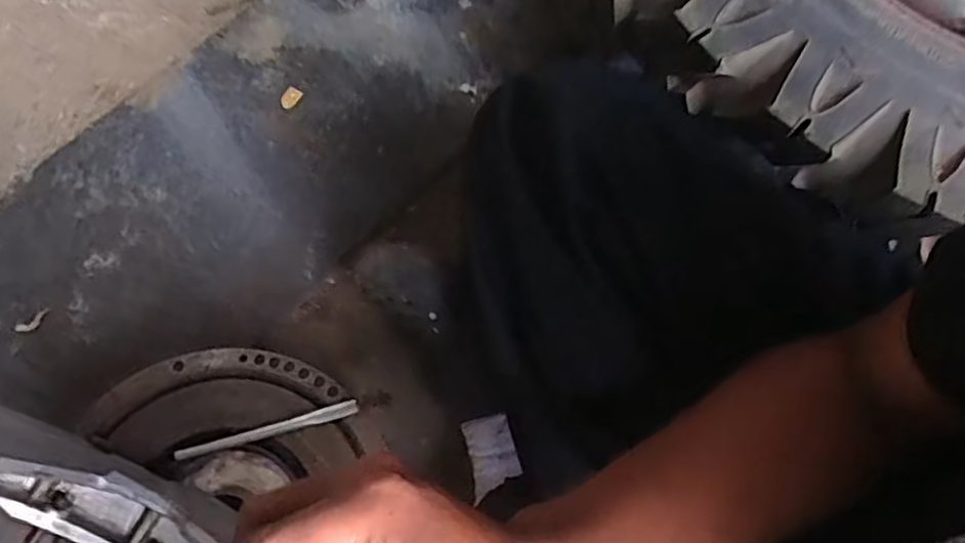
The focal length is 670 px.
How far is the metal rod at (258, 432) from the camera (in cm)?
52.8
